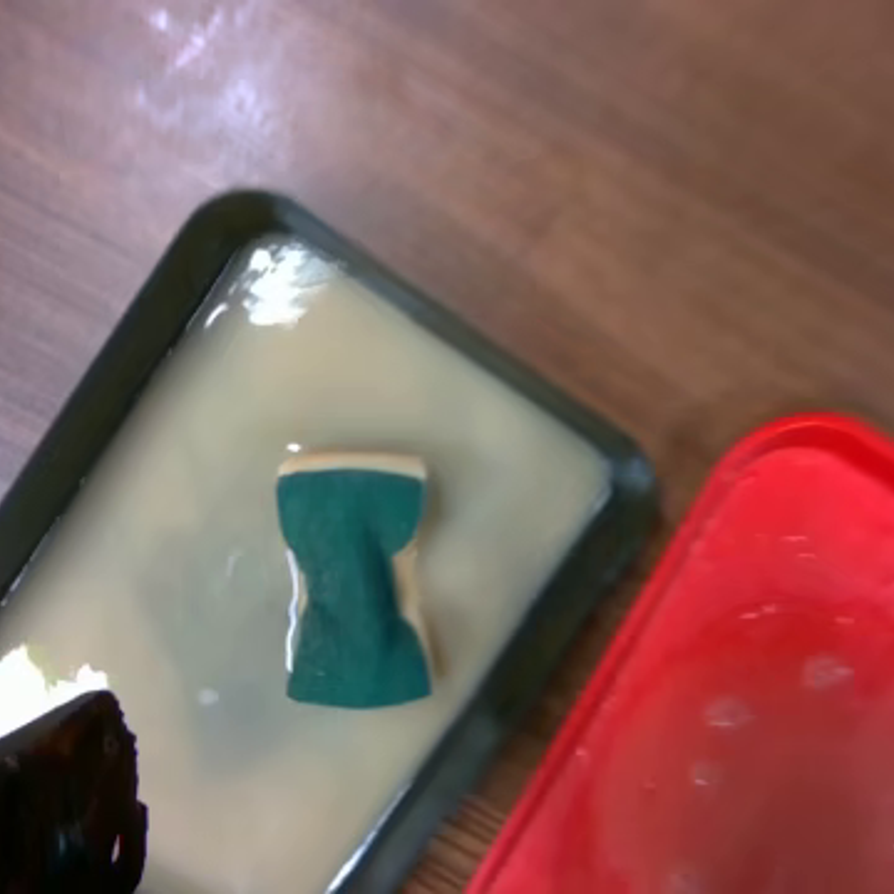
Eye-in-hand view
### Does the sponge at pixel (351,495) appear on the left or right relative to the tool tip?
left

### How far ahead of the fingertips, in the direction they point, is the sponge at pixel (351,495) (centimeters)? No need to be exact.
18

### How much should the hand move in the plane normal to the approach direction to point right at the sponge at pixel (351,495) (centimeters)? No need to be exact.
7 to the left; 7 down

